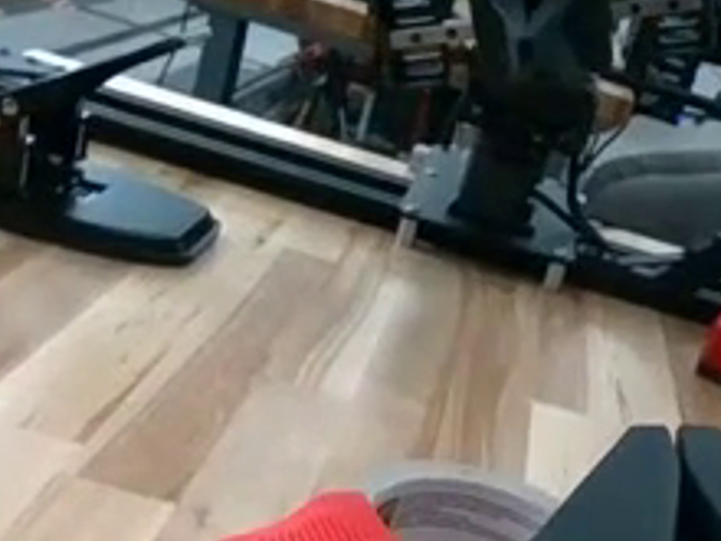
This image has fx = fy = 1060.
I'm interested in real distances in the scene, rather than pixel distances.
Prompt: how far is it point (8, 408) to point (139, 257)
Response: 17.5 cm

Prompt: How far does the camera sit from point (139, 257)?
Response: 61.5 cm

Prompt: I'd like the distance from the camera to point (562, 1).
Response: 67.1 cm

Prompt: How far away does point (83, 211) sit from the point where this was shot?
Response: 62.1 cm

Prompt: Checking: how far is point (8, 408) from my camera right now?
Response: 45.2 cm

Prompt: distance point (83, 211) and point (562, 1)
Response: 31.2 cm

